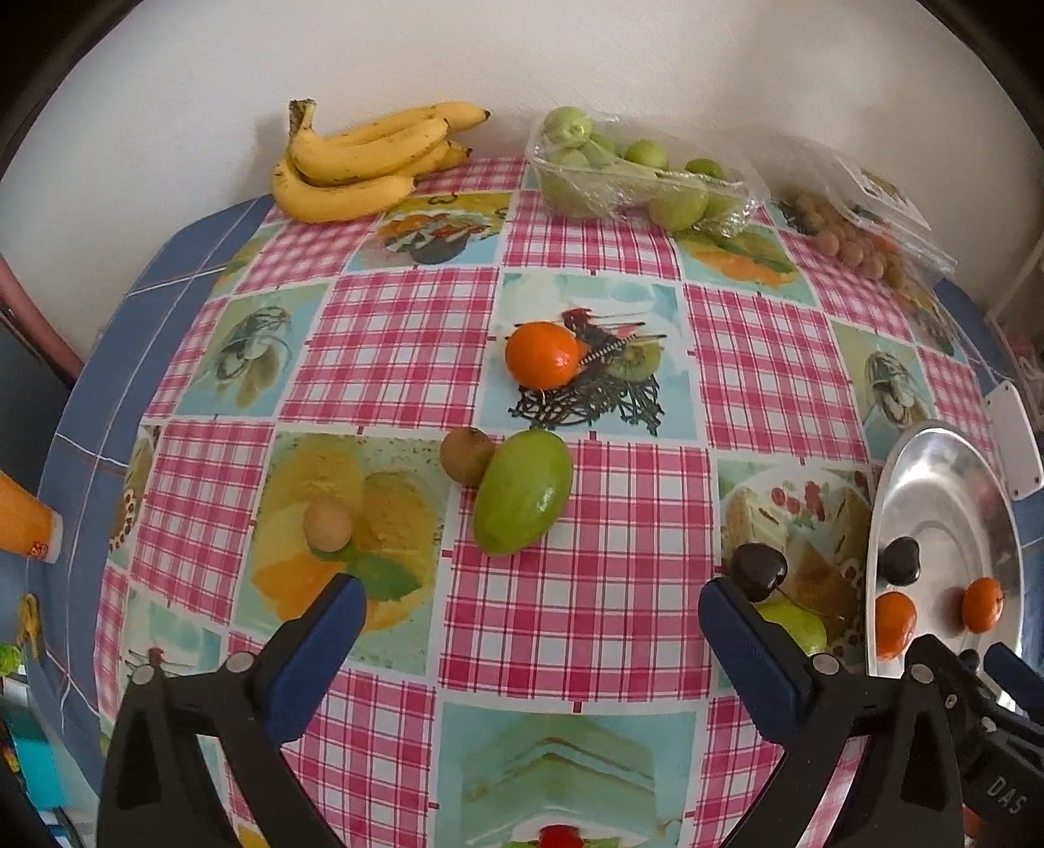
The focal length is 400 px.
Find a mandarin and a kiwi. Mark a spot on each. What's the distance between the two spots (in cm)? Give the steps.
Mandarin: pixel (543, 353), depth ~ 18.7 cm
Kiwi: pixel (467, 454), depth ~ 17.3 cm
Difference across the image ~ 5.9 cm
Depth difference = 18.7 - 17.3 = 1.4 cm
Distance = sqrt(difference across the image**2 + depth difference**2) = sqrt(5.9**2 + 1.4**2) = 6.1 cm
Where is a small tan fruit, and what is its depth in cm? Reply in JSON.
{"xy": [328, 524], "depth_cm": 16.4}
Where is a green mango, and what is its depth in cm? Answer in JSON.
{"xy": [524, 490], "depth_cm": 15.5}
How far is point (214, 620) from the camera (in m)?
0.160
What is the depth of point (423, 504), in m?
0.187
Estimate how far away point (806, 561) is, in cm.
16.7
